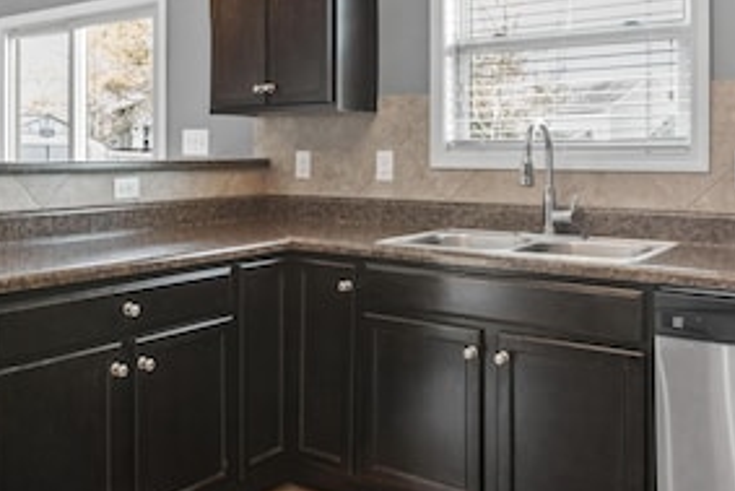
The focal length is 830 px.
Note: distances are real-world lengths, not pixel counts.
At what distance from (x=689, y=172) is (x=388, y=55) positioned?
1.27 meters

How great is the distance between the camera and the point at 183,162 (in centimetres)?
337

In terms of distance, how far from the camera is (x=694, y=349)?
2305 mm

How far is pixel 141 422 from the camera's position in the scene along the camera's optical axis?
8.07 feet

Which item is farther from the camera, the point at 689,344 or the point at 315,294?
the point at 315,294

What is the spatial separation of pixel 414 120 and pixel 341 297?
36.8 inches

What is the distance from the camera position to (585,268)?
2.42 metres

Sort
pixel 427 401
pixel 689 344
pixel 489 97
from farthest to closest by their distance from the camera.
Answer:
pixel 489 97, pixel 427 401, pixel 689 344

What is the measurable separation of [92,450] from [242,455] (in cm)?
68

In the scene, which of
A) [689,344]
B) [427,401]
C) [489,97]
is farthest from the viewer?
[489,97]

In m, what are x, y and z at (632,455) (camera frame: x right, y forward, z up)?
(0.71, 2.44, -0.56)

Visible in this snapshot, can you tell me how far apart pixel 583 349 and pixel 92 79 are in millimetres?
3352

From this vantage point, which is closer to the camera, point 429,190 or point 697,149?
point 697,149

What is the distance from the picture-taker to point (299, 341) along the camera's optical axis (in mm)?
3000

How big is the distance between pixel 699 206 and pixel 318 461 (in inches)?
62.1

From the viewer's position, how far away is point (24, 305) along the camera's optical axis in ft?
6.79

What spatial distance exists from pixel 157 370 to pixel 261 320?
0.50m

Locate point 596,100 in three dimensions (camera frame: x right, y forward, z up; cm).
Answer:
(83, 311, 54)

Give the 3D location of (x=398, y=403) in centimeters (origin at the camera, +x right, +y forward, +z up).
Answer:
(9, 283, -51)

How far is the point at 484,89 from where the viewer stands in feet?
10.9

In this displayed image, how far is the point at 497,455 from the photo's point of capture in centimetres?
265

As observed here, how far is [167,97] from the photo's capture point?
4.27m

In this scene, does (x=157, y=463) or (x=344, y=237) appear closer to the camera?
(x=157, y=463)
